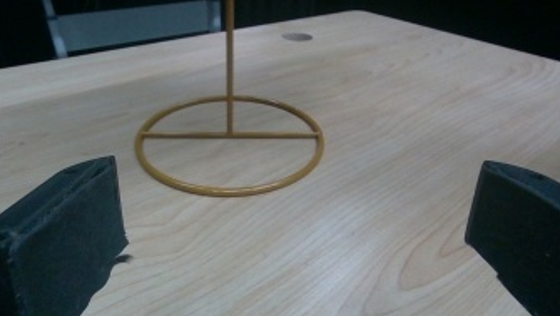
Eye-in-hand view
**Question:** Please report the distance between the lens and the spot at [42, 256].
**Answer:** 6.0 cm

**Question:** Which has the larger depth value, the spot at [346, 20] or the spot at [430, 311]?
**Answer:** the spot at [346, 20]

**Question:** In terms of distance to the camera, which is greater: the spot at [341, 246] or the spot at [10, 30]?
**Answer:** the spot at [10, 30]

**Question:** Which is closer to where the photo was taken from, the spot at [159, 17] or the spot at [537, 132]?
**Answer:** the spot at [537, 132]

